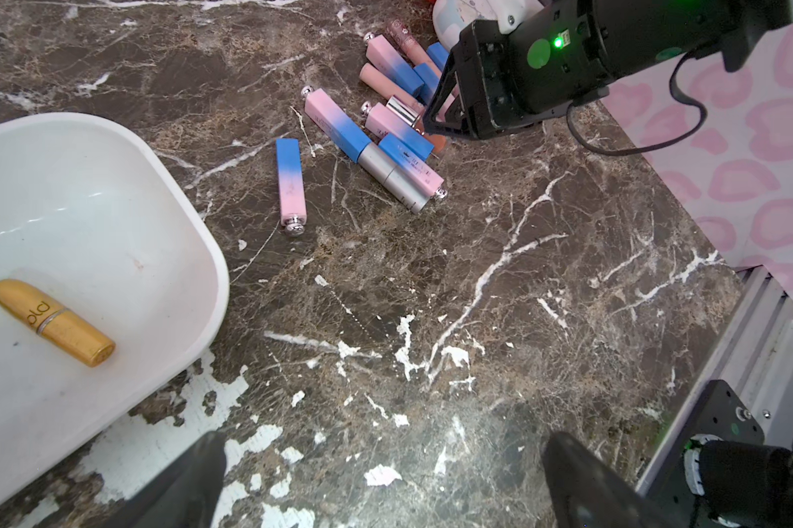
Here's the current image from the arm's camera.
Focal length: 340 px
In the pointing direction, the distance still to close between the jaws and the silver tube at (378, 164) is 24.8 cm.
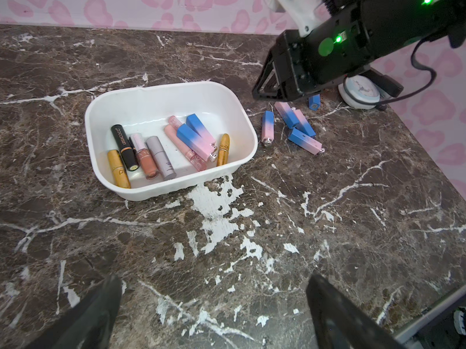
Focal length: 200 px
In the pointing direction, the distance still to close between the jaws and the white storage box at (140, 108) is 28.8 cm.
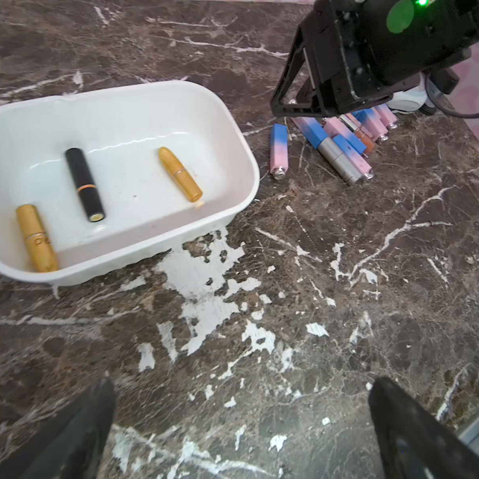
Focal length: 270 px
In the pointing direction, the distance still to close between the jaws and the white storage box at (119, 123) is 26.4 cm.
